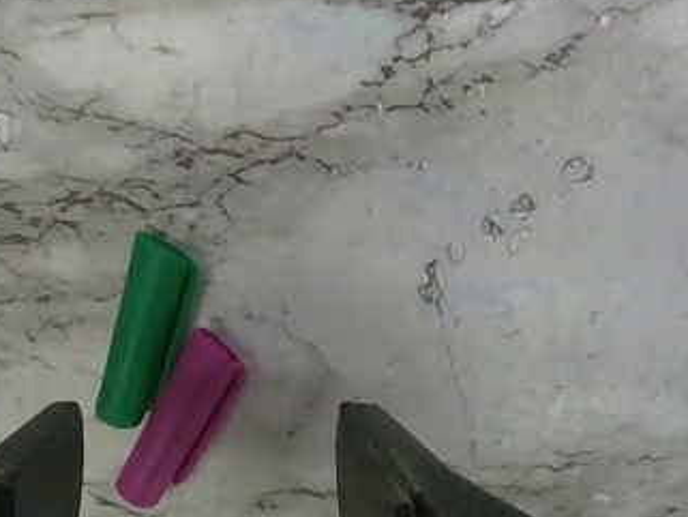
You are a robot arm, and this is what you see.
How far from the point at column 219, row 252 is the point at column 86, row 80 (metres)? Roughly 0.045 metres in a straight line.
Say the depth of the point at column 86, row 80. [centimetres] Maybe 17.4 centimetres.
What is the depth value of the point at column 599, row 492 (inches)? Looks like 7.2 inches.
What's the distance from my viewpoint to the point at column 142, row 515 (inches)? The camera is 7.4 inches from the point at column 142, row 515.
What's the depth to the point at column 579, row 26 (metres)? About 0.168 metres.
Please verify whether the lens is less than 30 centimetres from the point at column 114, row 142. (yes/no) Yes
